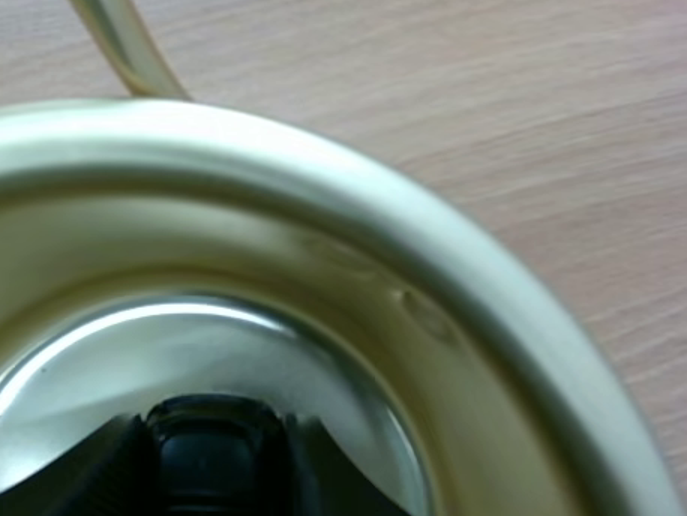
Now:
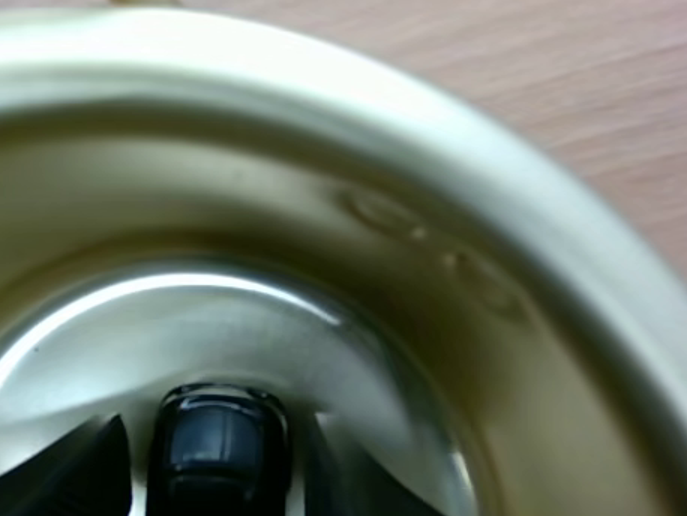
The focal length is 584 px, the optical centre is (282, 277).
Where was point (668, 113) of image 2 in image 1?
[595, 167]
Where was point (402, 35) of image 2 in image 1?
[369, 96]
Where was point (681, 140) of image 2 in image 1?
[607, 190]
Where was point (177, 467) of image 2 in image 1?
[170, 471]
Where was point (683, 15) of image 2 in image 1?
[606, 85]
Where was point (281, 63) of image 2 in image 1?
[263, 142]
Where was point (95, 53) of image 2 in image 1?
[116, 130]
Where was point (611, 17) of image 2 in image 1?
[547, 85]
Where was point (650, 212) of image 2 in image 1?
[581, 252]
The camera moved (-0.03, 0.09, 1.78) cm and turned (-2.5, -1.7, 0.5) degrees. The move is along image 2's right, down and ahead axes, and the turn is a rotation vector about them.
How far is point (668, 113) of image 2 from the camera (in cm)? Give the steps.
In image 1: (595, 167)
Lens distortion: small
Corrected for the turn = (595, 167) rotated by (2.5, 1.7, -0.5) degrees = (620, 135)
Parallax in x = 620 - 668 = -48 px
Pixels from centre = 620 - 282 = 338 px
Depth = (focal length * move right - pixels from centre * move ahead) / parallax = (584 * (-0.03) - 338 * 1.78) / (-48) = (-17.52 - 601.64) / (-48) = -619.16 / (-48) = 12.9 cm
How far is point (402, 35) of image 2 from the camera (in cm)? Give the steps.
In image 1: (369, 96)
Lens distortion: small
Corrected for the turn = (369, 96) rotated by (2.5, 1.7, -0.5) degrees = (386, 66)
Parallax in y = 66 - 35 = 31 px
Pixels from centre = 66 - 277 = -211 px
Depth = (focal length * move down - pixels from centre * move ahead) / parallax = (584 * 0.09 - (-211) * 1.78) / 31 = (52.56 - (-375.58)) / 31 = 428.14 / 31 = 13.8 cm
